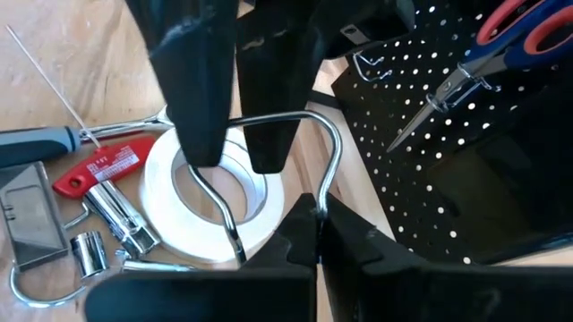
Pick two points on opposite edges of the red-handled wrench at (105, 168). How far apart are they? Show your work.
Physical span ≈ 2.6 cm
Opposite edges: (96, 148), (111, 180)
Span in the image = √((111 - 96)² + (180 - 148)²) = 35 px
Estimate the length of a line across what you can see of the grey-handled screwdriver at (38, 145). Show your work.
Physical span ≈ 2.2 cm
Opposite edges: (36, 128), (41, 160)
Span in the image = √((41 - 36)² + (160 - 128)²) = 32 px
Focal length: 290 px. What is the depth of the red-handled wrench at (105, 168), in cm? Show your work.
Distance from the camera = focal length × physical span / span in the image = 290 × 2.6 / 35 = 21.5 cm
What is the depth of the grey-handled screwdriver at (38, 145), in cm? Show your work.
Distance from the camera = focal length × physical span / span in the image = 290 × 2.2 / 32 = 19.9 cm
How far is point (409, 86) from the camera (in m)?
0.342
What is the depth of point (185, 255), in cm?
21.5
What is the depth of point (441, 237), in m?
0.299
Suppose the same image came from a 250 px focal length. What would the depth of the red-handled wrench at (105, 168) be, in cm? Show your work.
Distance from the camera = focal length × physical span / span in the image = 250 × 2.6 / 35 = 18.6 cm
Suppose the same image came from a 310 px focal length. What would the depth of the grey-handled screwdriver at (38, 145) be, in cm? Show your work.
Distance from the camera = focal length × physical span / span in the image = 310 × 2.2 / 32 = 21.3 cm
